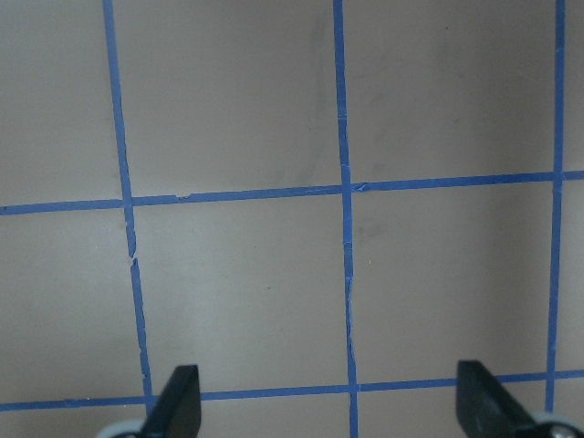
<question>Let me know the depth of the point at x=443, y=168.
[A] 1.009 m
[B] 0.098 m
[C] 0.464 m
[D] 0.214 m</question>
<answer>C</answer>
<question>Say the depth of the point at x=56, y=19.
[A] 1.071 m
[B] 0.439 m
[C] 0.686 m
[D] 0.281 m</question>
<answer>B</answer>
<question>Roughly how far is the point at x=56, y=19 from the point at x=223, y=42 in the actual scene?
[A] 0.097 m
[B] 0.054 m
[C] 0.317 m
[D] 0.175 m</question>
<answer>D</answer>
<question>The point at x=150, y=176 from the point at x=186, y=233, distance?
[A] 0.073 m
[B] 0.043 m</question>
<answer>A</answer>
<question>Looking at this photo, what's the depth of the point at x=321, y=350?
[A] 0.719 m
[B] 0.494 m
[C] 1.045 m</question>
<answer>B</answer>
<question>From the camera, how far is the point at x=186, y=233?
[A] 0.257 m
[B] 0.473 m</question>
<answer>B</answer>
